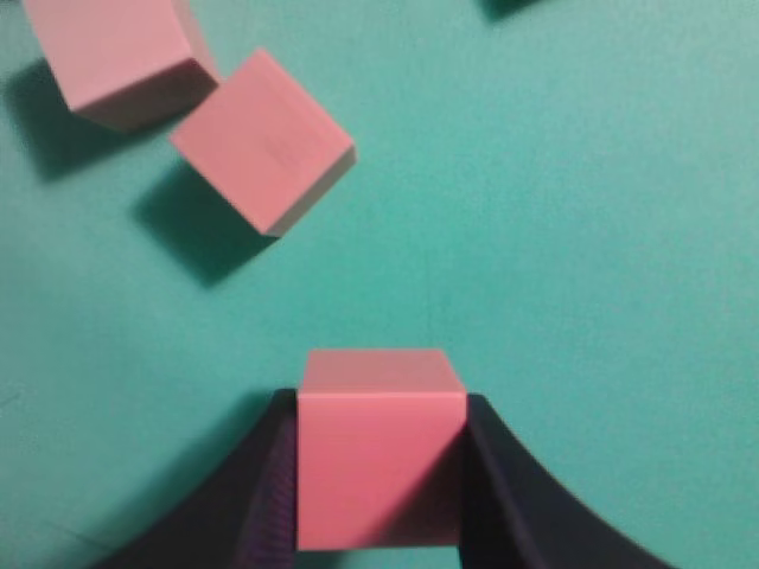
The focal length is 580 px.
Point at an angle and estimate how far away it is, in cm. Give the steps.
Location: (263, 141)
Edges: (213, 93), (319, 198)
Size in the image = √((319 − 213)² + (198 − 93)²) = 149 px
Real size ≈ 3.5 cm
Depth = focal length × real size / size in the image = 580 × 3.5 / 149 = 13.6 cm
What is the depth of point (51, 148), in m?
0.162
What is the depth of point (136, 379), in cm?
16.3
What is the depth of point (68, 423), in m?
0.163
